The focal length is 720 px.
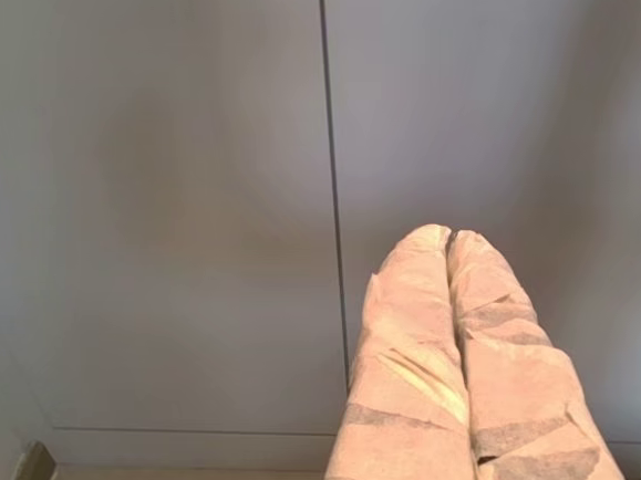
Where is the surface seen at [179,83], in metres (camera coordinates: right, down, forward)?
(-0.132, -0.146, 0.713)

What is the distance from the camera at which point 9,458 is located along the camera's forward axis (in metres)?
1.06

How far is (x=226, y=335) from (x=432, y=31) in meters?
0.47

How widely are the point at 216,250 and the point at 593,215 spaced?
420 millimetres

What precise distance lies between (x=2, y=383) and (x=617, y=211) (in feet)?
2.71

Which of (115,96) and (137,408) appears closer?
(115,96)

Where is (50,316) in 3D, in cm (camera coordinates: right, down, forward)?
(-33.6, 9.6, 93.7)

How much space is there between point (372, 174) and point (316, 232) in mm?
102

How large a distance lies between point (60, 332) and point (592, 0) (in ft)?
2.39

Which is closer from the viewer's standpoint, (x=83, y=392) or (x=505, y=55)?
(x=505, y=55)

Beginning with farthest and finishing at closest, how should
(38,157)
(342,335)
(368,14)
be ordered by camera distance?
(342,335) > (38,157) > (368,14)

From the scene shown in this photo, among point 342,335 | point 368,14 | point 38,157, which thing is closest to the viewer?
point 368,14

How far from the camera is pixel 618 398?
972 mm

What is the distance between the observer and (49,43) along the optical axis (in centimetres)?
69.5

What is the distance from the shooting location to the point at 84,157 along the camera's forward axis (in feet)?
2.54

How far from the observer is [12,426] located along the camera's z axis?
1077mm

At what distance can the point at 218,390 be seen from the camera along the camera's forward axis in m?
1.03

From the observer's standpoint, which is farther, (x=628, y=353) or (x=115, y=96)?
(x=628, y=353)

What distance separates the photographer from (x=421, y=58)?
2.214 ft

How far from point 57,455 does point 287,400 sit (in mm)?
393

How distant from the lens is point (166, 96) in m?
0.72

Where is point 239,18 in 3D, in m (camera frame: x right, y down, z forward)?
(-0.071, -0.194, 0.666)

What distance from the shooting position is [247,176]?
0.78 meters
